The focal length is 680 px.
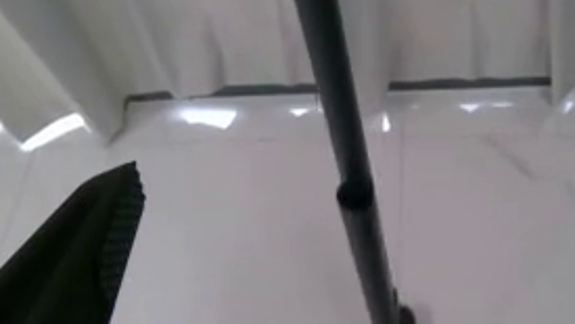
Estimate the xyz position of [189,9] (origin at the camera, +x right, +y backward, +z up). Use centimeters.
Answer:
(-18.1, -132.3, 28.5)

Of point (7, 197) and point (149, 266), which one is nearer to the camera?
point (149, 266)

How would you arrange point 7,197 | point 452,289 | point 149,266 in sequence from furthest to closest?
1. point 7,197
2. point 149,266
3. point 452,289

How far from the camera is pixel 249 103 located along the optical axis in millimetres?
1457

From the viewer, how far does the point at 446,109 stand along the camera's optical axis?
4.472 ft

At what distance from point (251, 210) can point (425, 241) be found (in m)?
0.340

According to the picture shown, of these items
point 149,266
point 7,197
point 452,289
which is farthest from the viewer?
point 7,197

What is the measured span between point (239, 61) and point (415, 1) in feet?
1.251

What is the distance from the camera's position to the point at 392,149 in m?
1.338

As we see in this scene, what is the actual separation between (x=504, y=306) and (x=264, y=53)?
0.676 meters

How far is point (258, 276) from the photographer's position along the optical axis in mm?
1246

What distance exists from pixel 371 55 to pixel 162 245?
53.6 centimetres

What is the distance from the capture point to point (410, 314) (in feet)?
3.597

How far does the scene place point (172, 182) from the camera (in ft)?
4.577

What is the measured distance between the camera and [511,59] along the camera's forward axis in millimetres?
1313

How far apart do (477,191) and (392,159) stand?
178 mm

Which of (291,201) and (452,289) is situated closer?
(452,289)

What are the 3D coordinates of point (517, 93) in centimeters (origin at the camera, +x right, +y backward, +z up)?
(46.1, -133.6, 13.7)

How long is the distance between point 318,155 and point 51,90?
0.547 m

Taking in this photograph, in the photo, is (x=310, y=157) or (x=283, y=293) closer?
(x=283, y=293)

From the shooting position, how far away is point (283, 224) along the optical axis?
4.251ft

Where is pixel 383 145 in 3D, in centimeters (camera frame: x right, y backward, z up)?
(19.0, -132.6, 3.1)

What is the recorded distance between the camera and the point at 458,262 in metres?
1.182
